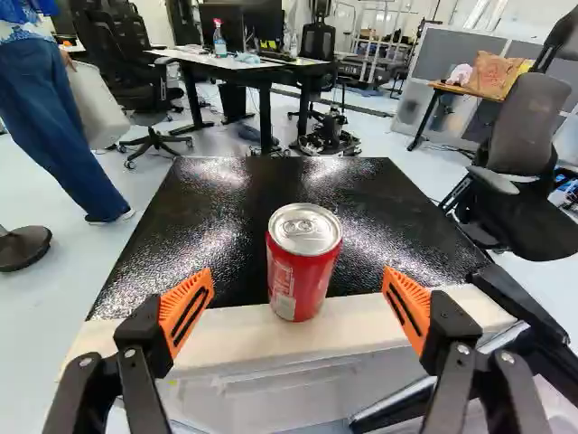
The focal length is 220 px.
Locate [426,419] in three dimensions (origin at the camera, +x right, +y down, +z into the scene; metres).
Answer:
(0.049, 0.074, 0.080)

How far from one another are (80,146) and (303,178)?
1250 mm

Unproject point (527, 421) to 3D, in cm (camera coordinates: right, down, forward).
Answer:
(8.5, 7.3, 7.4)

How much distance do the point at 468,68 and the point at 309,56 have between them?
1.688 m

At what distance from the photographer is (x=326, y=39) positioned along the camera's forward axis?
2.152 meters

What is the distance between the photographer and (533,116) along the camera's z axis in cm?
98.1

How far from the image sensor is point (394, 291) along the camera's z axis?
157 mm

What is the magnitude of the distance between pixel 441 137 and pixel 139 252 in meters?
3.623

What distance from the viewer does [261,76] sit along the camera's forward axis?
4.817 feet

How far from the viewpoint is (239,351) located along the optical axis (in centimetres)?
18.3

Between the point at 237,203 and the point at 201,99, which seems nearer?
the point at 237,203

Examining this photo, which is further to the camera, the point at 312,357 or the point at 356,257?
the point at 356,257

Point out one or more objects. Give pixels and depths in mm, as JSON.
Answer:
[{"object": "desk", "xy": [263, 68], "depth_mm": 1406}, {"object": "small fridge", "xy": [240, 202], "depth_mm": 338}, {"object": "red drink can", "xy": [303, 262], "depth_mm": 145}]

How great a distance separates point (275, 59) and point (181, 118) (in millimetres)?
1787

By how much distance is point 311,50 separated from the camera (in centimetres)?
219.9

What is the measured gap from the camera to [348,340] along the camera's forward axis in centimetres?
19.7

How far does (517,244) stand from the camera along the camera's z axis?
0.905m
